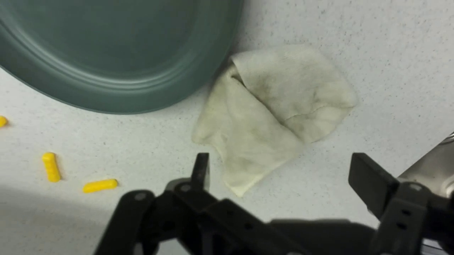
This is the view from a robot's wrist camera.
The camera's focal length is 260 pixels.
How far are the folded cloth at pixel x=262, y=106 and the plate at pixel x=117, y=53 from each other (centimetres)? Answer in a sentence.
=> It's about 16.5 centimeters.
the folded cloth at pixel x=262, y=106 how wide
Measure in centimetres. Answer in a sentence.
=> It measures about 17.5 centimeters.
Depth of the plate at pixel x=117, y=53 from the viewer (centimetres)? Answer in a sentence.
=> I'd say 27.5 centimeters.
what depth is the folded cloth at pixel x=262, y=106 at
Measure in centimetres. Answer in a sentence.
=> I'd estimate 28.7 centimeters.
